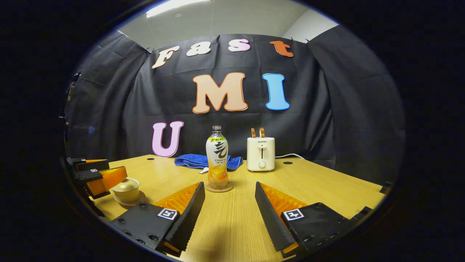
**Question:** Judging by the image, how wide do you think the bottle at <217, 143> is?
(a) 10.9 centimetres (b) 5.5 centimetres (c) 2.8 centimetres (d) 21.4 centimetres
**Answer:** (b) 5.5 centimetres

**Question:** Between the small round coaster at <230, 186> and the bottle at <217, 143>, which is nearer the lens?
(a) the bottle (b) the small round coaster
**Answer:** (a) the bottle

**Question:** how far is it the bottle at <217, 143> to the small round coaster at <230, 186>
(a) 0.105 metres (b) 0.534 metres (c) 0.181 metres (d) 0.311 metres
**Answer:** (c) 0.181 metres

